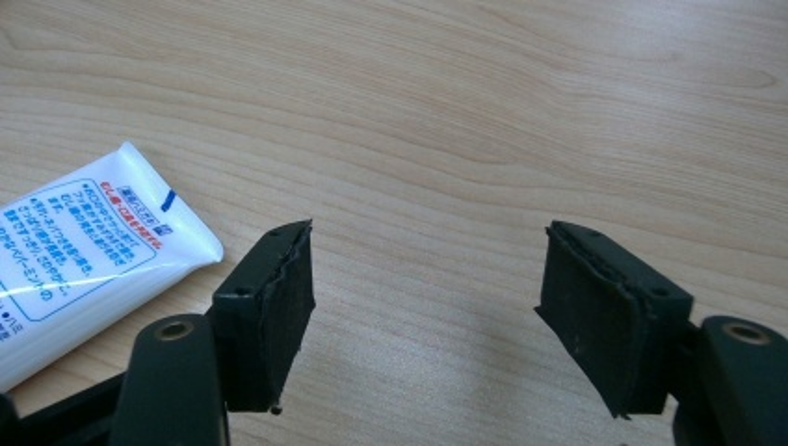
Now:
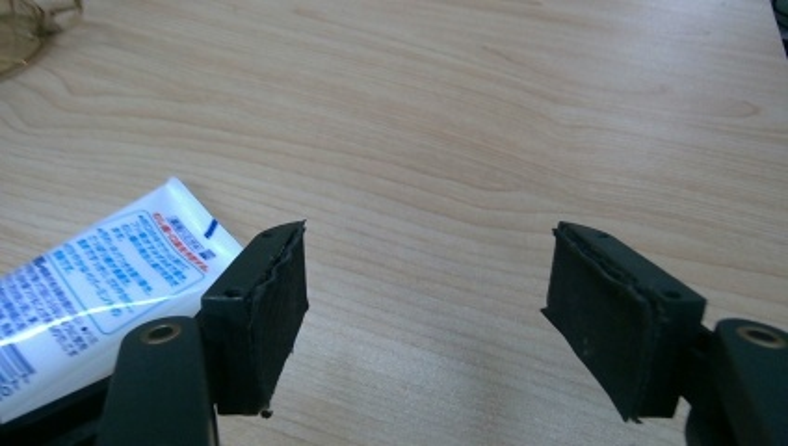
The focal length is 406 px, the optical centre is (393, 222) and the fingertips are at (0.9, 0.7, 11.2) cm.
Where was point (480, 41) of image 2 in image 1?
[476, 1]
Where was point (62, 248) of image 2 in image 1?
out of view
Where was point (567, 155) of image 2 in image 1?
[569, 125]
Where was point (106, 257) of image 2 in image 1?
[39, 231]
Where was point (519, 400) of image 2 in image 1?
[511, 396]
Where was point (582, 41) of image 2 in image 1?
[588, 3]
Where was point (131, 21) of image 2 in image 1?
out of view
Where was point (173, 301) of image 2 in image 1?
[118, 283]
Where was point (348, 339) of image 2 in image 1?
[321, 325]
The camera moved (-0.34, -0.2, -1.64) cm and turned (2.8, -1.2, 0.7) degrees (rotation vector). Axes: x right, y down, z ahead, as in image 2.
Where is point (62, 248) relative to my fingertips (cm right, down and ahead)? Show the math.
In image 1: out of view, so can't triangulate
Estimated depth ≈ 12.9 cm
Right of the camera ≈ -10.7 cm
Down from the camera ≈ 0.8 cm
From the fingertips = (right, down, depth) - fingertips = (-10.7, 0.8, 12.9) - (0.9, 0.7, 11.2) = (-11.6, 0.1, 1.7) cm
Between the fingers? no
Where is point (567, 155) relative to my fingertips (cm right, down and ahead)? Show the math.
In image 1: (569, 125)
Lens distortion: small
With the camera's turn undone = (569, 125) rotated by (-2.8, 1.2, -0.7) degrees = (576, 143)
Parallax in y = 143 - 155 = -12 px
Pixels from centre = 143 - 222 = -79 px
Depth = (focal length * move down - pixels from centre * move ahead) / parallax = (406 * (-0.2) - (-79) * (-1.64)) / (-12) = (-81.2 - 129.56) / (-12) = -210.76 / (-12) = 17.6 cm
Right of the camera = (x - centre x) * depth / focal length = (567 - 393) * 17.6 / 406 = 7.5 cm
Down from the camera = (y - centre y) * depth / focal length = (155 - 222) * 17.6 / 406 = -2.9 cm
From the fingertips = (right, down, depth) - fingertips = (7.5, -2.9, 17.6) - (0.9, 0.7, 11.2) = (6.6, -3.6, 6.4) cm
Between the fingers? no
